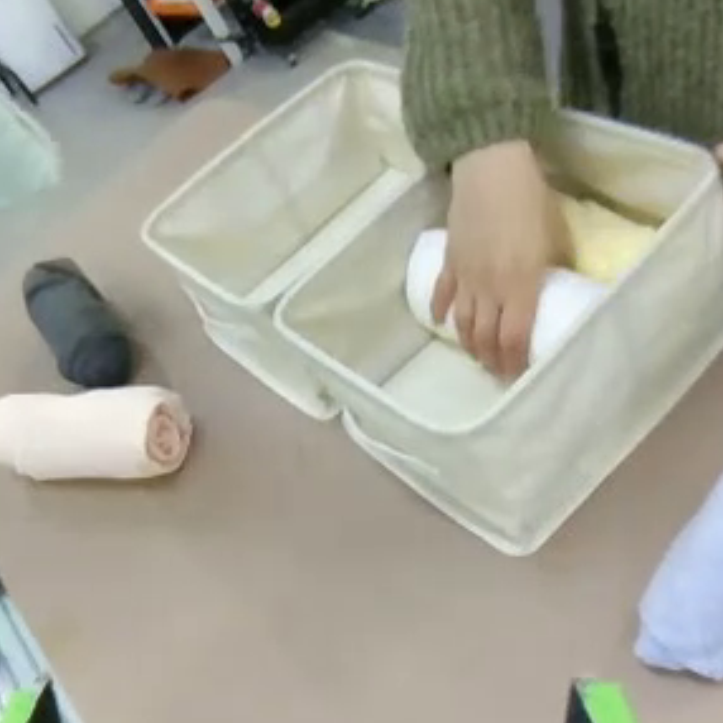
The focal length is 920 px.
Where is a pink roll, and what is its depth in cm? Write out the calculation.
Location: (104, 433)
Opposite edges: (85, 393), (85, 479)
Size in the image = 479 - 393 = 86 px
True size ≈ 7.7 cm
Distance from the camera = focal length × true size / size in the image = 920 × 7.7 / 86 = 82.4 cm
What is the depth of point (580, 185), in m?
0.70
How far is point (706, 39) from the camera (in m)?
0.58
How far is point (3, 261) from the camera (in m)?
3.13
